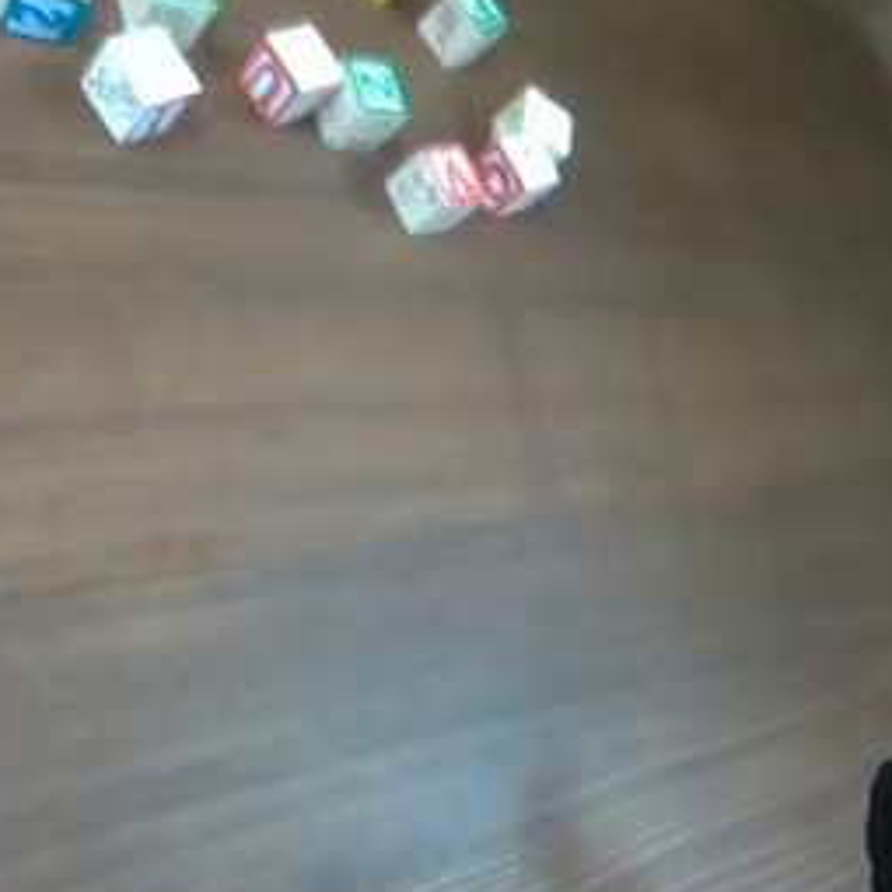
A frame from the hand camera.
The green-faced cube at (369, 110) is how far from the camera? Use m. ~0.509 meters
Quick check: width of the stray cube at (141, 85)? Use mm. ~39 millimeters
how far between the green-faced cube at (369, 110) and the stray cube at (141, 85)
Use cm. ~11.5 centimeters
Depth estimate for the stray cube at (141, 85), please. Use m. ~0.436 meters
